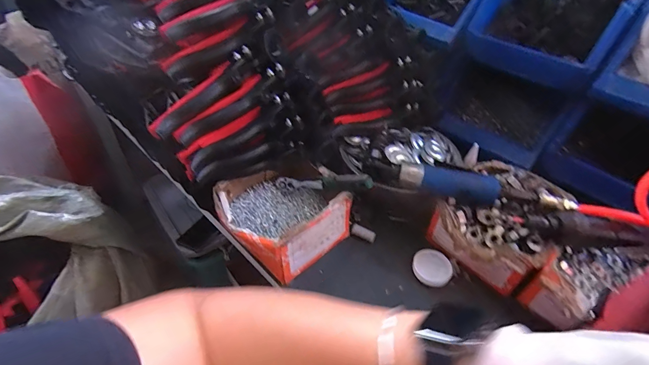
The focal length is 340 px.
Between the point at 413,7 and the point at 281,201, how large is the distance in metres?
0.465

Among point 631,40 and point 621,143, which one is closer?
point 631,40

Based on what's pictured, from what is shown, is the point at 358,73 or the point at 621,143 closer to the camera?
the point at 358,73

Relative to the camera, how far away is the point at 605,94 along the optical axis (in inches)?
18.71

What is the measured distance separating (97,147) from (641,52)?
137.6 cm

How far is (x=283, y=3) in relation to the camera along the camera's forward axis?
1.500ft

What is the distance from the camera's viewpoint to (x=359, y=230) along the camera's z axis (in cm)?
49.1

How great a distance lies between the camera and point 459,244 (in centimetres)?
42.8

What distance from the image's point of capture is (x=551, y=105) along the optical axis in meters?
0.590

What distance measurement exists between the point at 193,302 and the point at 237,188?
0.723 feet

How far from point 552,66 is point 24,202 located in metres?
0.956

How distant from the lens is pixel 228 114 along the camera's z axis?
423 millimetres

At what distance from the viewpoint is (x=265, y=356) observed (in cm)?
23.4

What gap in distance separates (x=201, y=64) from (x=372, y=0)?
25.4 centimetres

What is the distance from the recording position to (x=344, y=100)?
0.524 meters

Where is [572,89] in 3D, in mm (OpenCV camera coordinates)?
(365, -137, 508)

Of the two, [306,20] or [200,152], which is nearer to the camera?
[200,152]

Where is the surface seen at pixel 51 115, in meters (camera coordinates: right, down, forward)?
(-0.798, -0.197, 1.006)

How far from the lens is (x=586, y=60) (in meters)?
0.478

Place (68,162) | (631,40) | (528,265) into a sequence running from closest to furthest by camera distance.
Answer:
(528,265) < (631,40) < (68,162)

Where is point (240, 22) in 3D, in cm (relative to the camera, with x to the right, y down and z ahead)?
(-11.0, -20.9, 44.9)

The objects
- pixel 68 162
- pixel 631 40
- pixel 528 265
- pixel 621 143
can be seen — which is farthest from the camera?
pixel 68 162

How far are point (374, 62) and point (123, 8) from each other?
13.10 inches
